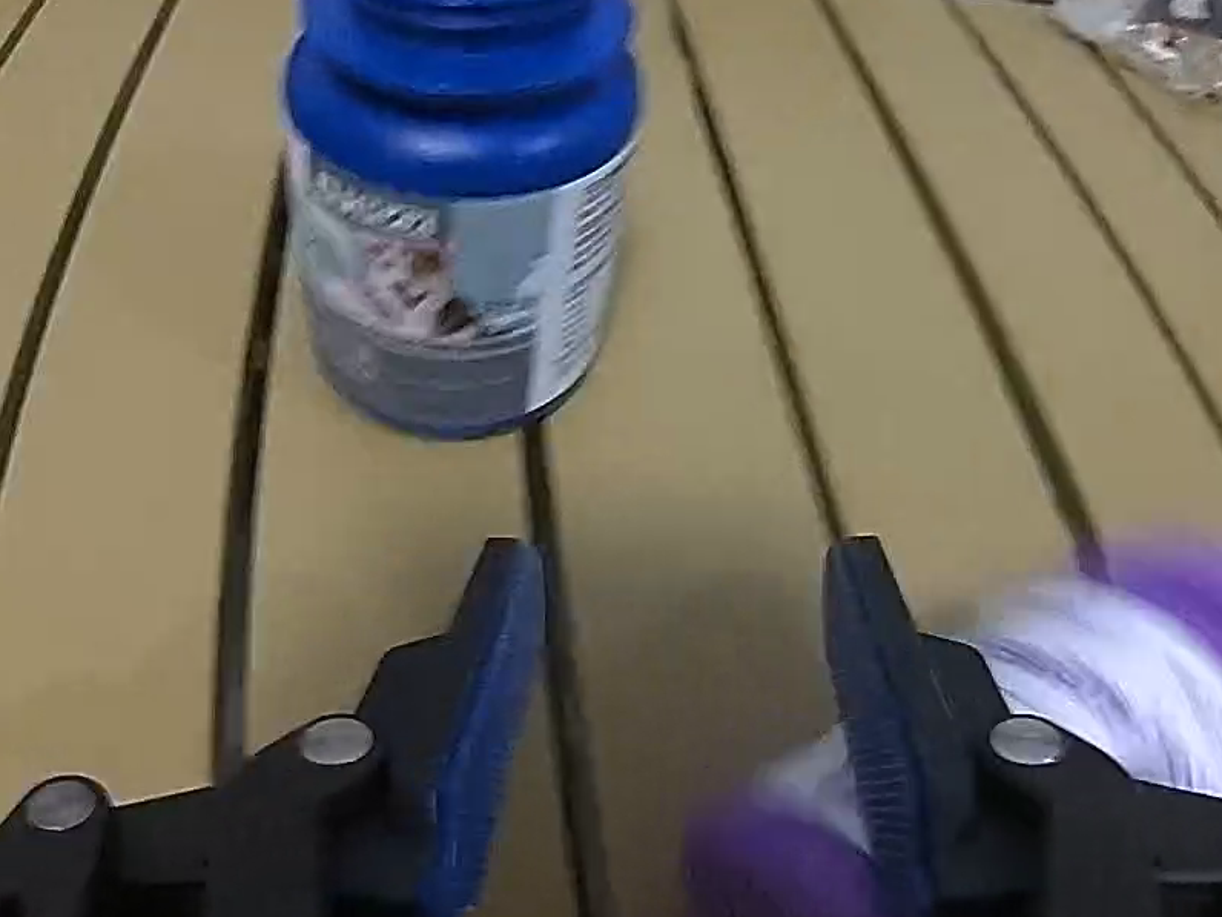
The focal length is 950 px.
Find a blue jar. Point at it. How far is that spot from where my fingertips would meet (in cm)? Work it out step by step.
Where the fingertips would meet: at (675, 568), depth ~ 13.1 cm
Blue jar: at (458, 88), depth ~ 12.9 cm
Ahead = object depth - fingertip depth = 12.9 - 13.1 = -0.2 cm
Right of the fingertips ~ -3.1 cm
Down from the fingertips ~ -6.8 cm
Straight-line distance = sqrt(ahead**2 + right**2 + down**2) = sqrt((-0.2)**2 + (-3.1)**2 + (-6.8)**2) = 7.5 cm
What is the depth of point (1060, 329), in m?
0.235
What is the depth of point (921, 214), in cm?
25.8
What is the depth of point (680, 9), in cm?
31.2
